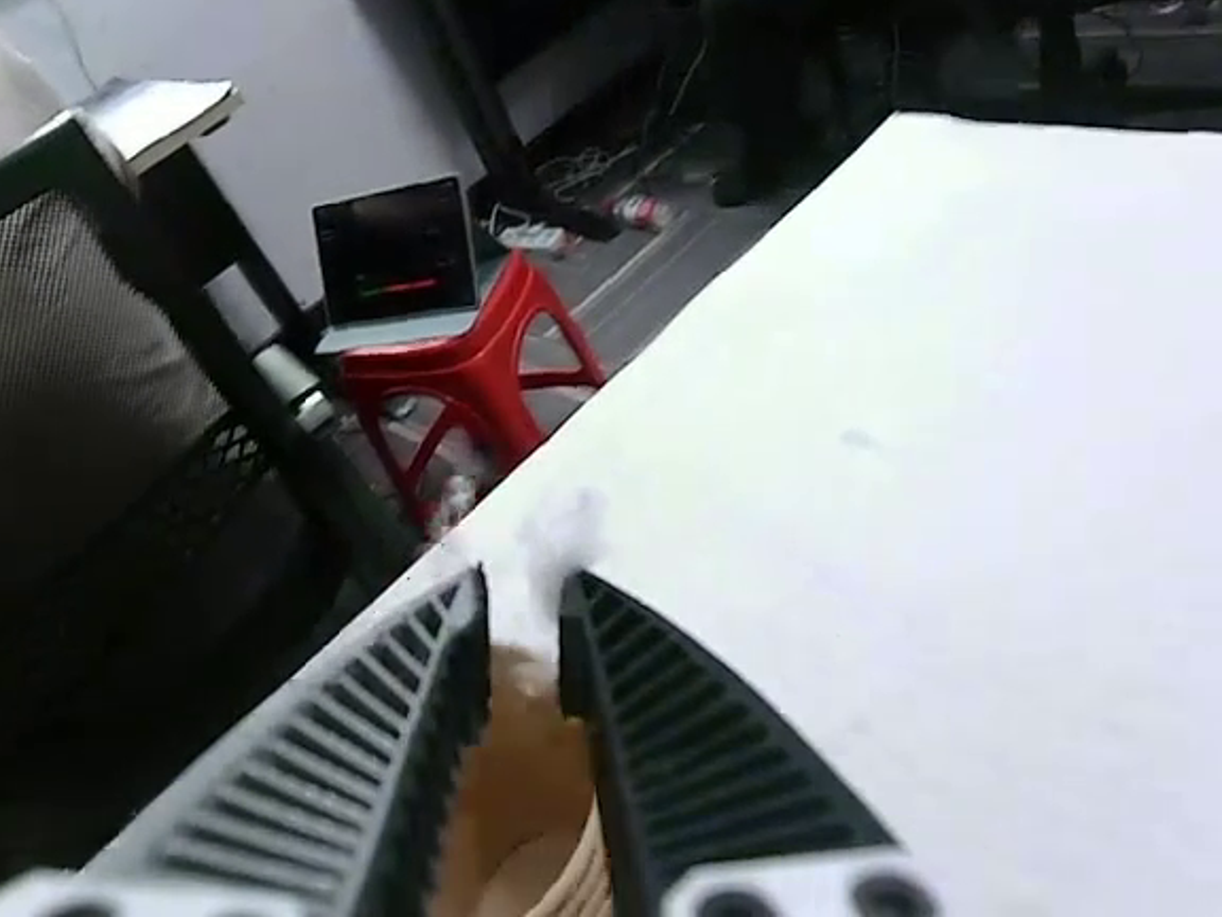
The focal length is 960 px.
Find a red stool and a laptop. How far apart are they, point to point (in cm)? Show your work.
Red stool: pixel (469, 374), depth ≈ 129.9 cm
Laptop: pixel (395, 249), depth ≈ 132.6 cm
Offset in the image plane ≈ 20.3 cm
Depth offset = 132.6 - 129.9 = 2.7 cm
Straight-line distance = sqrt(offset in the image plane^2 + depth offset^2) = sqrt(20.3^2 + 2.7^2) = 20.5 cm
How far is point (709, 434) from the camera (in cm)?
53.1
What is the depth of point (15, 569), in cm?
68.8
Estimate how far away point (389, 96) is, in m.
2.183
